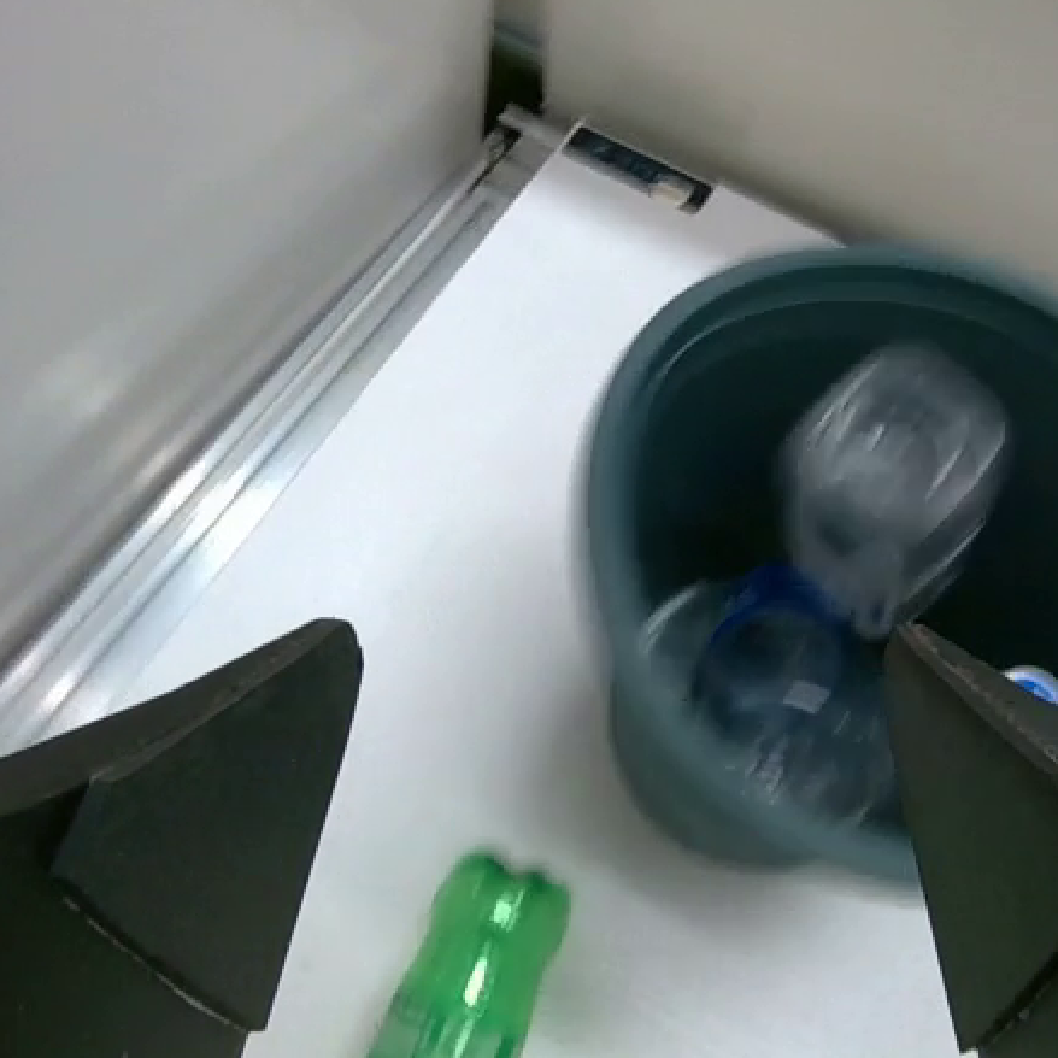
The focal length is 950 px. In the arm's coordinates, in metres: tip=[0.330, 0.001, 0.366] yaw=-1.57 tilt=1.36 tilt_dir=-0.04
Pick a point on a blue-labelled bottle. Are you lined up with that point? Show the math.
Blue-labelled bottle: at (777, 685)
Going straight down, the gripper lands at: (523, 883)
Offset right in the picture ≈ 0.086 m
Offset up in the picture ≈ 0.059 m
Picture right, in the arm's axes = (cos(yaw), sin(yaw)) = (cos(-1.57), sin(-1.57)) = (0.001, -1.000)
Picture up, in the arm's axes = (-sin(yaw), cos(yaw)) = (1.000, 0.001)
Move = offset right * picture right + offset up * picture up = 0.086 * (0.001, -1.000) + 0.059 * (1.000, 0.001) = (0.059, -0.086) m
Target = tip + move = (0.330, 0.001) + (0.059, -0.086) = (0.389, -0.085) m
Length of the move = sqrt(0.059^2 + (-0.086)^2) = 0.104 m
Lined up (within 0.02 m)? 0.104 >= 0.02, so no
